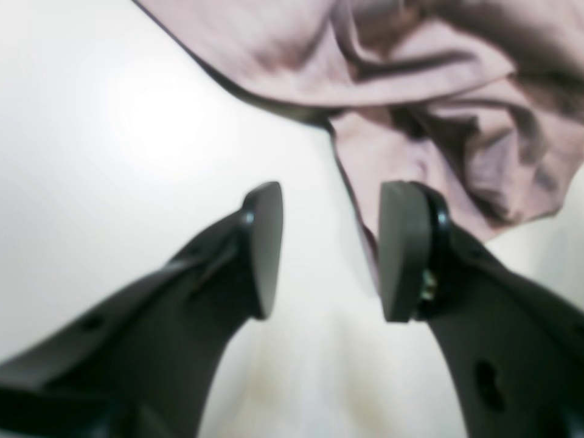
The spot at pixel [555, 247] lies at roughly 289 millimeters from the camera.
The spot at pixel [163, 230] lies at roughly 194 millimeters from the camera.
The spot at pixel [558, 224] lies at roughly 295 millimeters from the camera.
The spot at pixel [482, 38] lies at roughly 215 millimeters from the camera.
